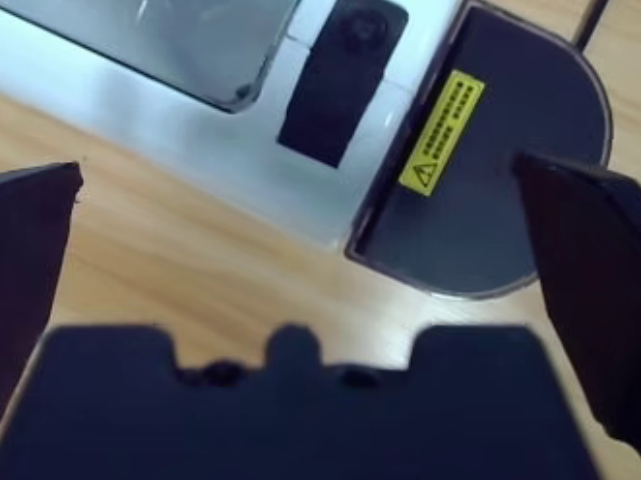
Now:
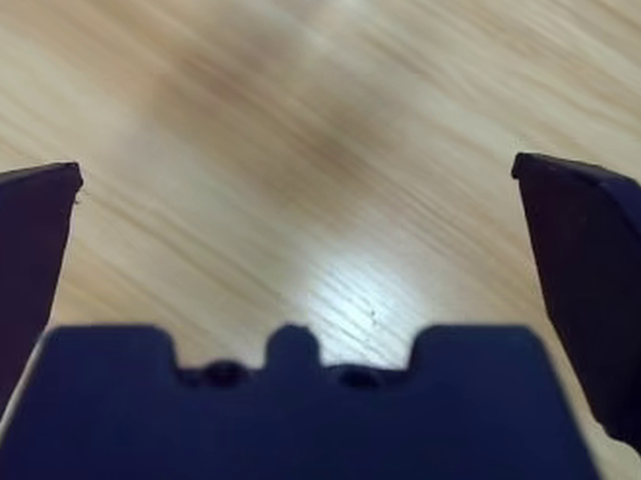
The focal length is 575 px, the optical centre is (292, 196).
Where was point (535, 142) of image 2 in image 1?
hidden
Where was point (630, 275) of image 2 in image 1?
on the gripper
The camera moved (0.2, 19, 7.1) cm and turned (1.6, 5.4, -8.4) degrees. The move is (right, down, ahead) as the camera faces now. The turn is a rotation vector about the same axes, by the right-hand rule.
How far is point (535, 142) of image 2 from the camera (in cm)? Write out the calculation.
Match in image 1: hidden, so can't triangulate
Depth by eye ≈ 30.1 cm
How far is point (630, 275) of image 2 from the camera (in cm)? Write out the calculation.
Match in image 1: it moves with the camera, so can't triangulate
Depth by eye ≈ 8.2 cm
